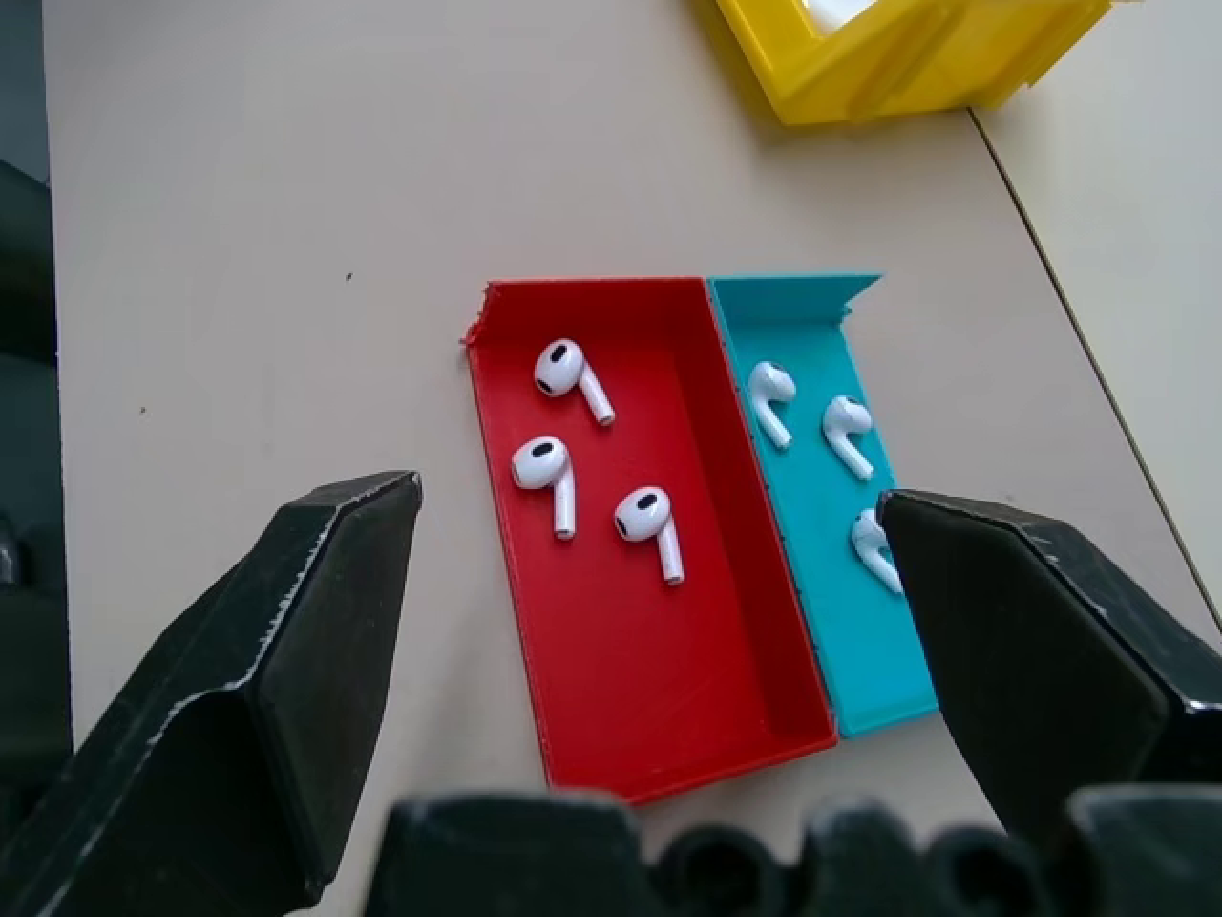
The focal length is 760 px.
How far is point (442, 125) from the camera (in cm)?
27.8
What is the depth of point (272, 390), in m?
0.223
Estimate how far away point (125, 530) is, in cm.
19.9
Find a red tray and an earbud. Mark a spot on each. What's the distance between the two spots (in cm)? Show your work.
Red tray: pixel (669, 688), depth ~ 22.1 cm
Earbud: pixel (562, 367), depth ~ 23.8 cm
Difference in the image plane ~ 10.1 cm
Depth difference = 23.8 - 22.1 = 1.7 cm
Distance = sqrt(difference in the image plane**2 + depth difference**2) = sqrt(10.1**2 + 1.7**2) = 10.2 cm
